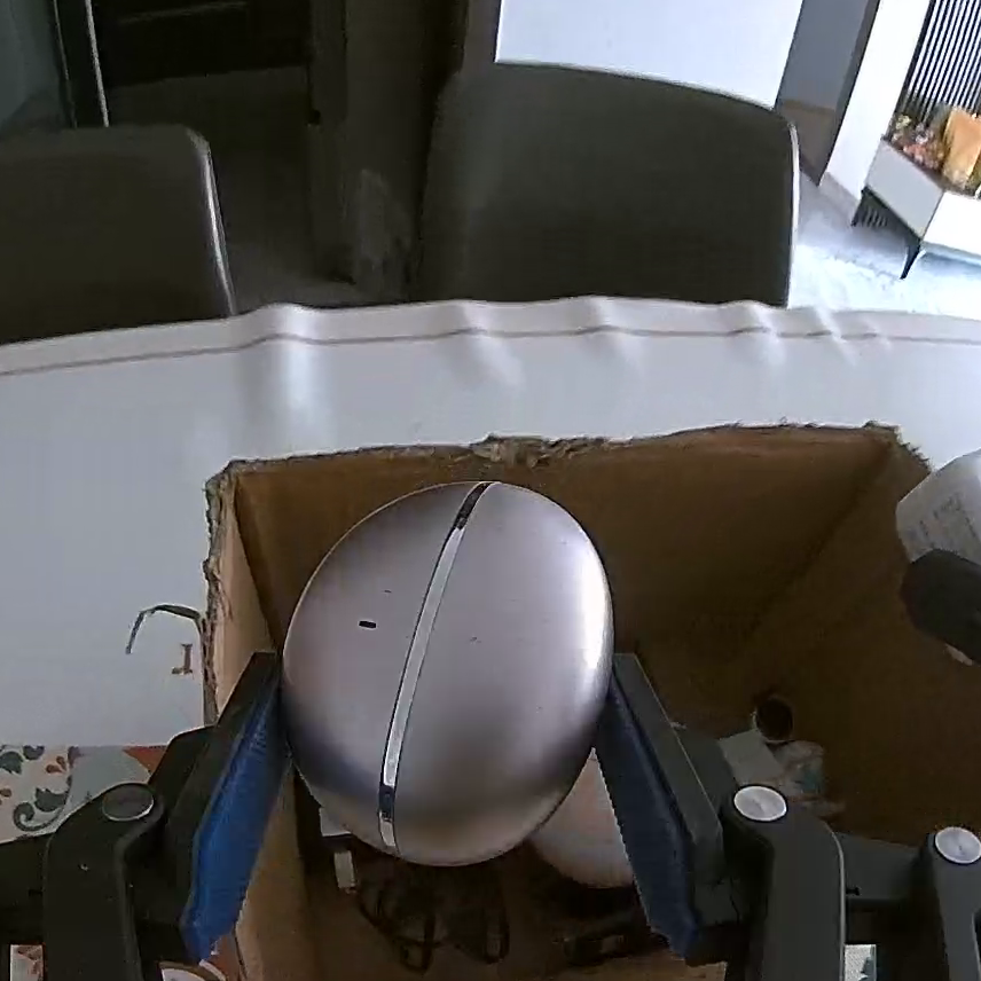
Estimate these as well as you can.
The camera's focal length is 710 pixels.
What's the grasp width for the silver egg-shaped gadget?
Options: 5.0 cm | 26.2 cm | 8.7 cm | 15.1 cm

5.0 cm

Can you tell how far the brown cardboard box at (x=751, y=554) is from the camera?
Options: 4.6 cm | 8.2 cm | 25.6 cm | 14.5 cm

25.6 cm

